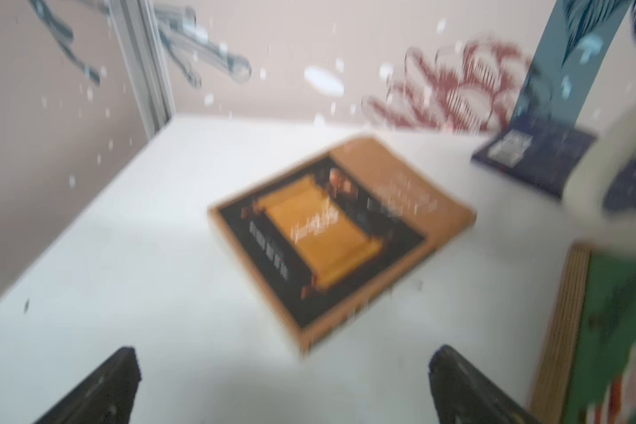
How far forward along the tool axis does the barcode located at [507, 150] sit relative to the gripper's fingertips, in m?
Approx. 0.291 meters.
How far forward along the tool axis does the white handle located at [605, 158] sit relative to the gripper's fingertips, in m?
Approx. 0.068 meters.
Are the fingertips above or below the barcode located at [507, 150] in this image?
The fingertips appear below the barcode located at [507, 150] in the image.
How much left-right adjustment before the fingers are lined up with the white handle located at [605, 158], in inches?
Best guess: 5.9 inches right.
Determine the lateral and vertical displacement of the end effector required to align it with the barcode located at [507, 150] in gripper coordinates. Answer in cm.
It's 28.2 centimeters right and 3.9 centimeters down.
